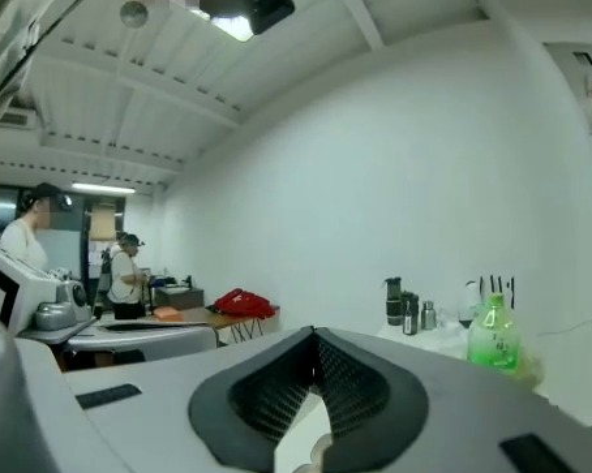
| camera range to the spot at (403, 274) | 101.4 cm |
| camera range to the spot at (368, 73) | 114.4 cm |
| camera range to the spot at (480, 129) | 71.5 cm |
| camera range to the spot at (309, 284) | 143.8 cm |
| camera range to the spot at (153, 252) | 422.7 cm |
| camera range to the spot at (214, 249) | 238.1 cm |
